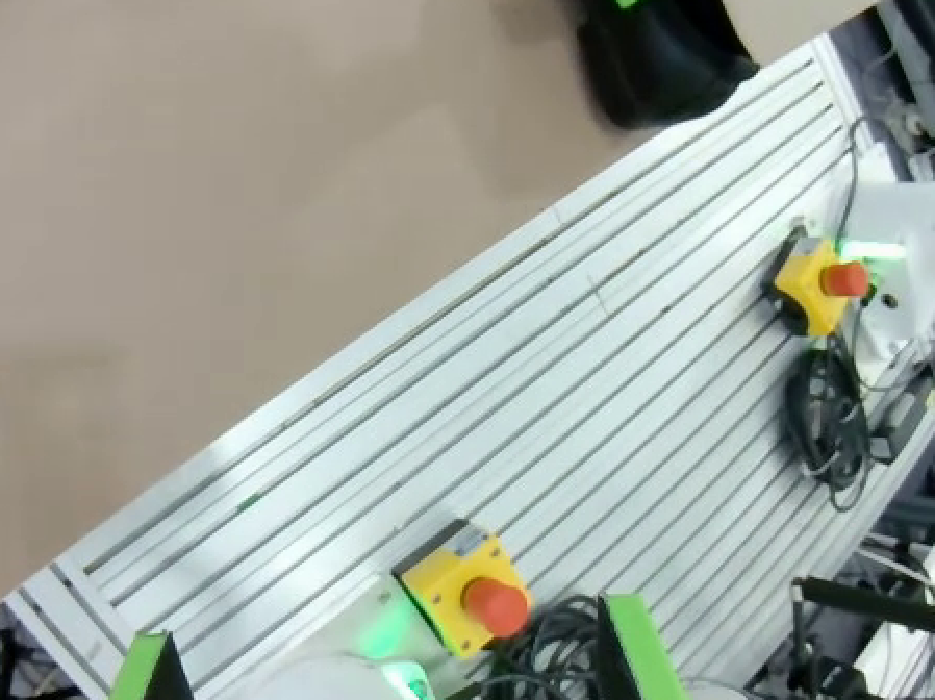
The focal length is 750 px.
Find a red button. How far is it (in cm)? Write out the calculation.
Position in the image: (494, 603)
Opposite edges: (471, 581), (523, 627)
Apparent size = sqrt((523 - 471)^2 + (627 - 581)^2) = 69 px
True size ≈ 5.1 cm
Distance from the camera = focal length * true size / apparent size = 750 * 5.1 / 69 = 55.4 cm
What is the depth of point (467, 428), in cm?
60.6
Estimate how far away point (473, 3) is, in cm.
42.0
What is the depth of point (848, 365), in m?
0.747
